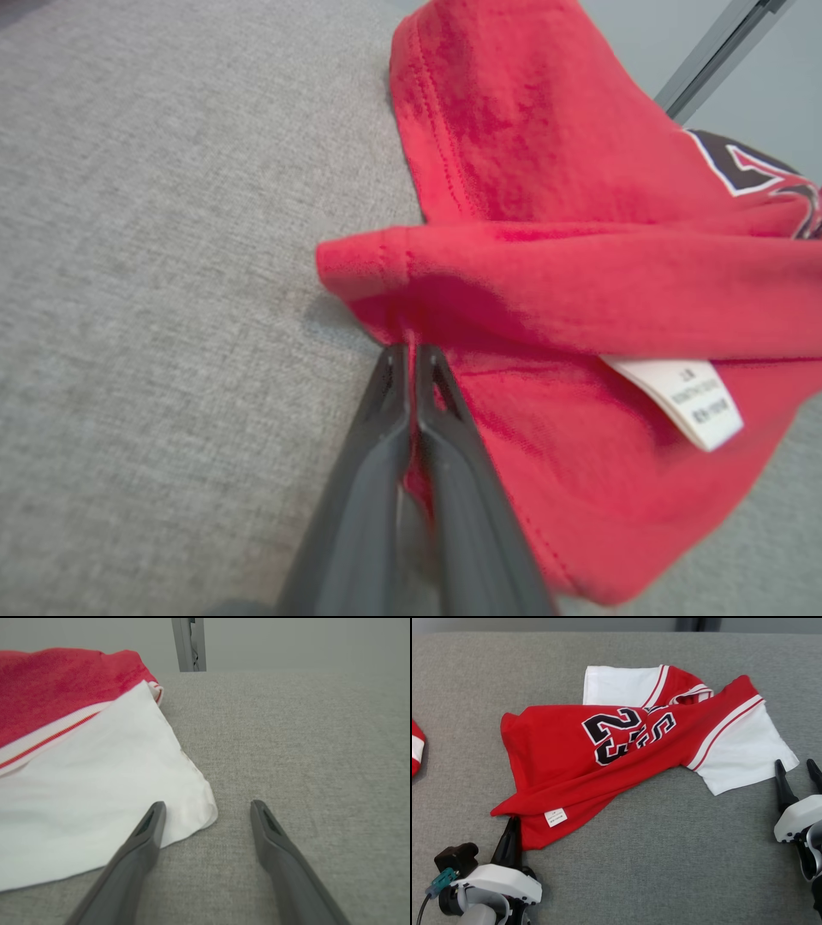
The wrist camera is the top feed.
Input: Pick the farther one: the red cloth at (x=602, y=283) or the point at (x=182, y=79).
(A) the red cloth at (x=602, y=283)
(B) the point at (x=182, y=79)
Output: (B) the point at (x=182, y=79)
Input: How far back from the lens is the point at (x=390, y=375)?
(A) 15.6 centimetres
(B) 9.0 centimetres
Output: (B) 9.0 centimetres
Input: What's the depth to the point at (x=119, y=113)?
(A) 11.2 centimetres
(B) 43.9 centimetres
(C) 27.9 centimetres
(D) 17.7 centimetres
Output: (A) 11.2 centimetres
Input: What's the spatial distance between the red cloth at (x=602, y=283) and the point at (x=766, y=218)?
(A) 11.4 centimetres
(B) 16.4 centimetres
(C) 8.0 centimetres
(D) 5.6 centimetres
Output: (C) 8.0 centimetres
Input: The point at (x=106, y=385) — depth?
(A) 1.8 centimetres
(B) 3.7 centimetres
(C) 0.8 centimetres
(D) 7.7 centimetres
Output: (D) 7.7 centimetres
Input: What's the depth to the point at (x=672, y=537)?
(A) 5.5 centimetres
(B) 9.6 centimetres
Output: (B) 9.6 centimetres
